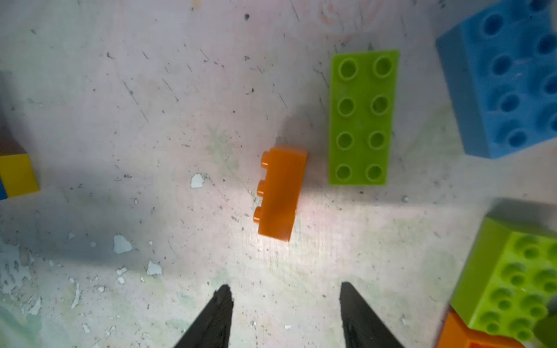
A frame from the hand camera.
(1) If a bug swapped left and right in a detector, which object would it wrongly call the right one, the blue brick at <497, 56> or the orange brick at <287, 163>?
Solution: the orange brick
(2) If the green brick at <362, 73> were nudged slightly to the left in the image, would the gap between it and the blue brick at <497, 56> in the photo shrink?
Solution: no
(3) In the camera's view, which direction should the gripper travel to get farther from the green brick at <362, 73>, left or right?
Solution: left
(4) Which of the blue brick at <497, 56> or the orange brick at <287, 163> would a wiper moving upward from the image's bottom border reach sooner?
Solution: the orange brick
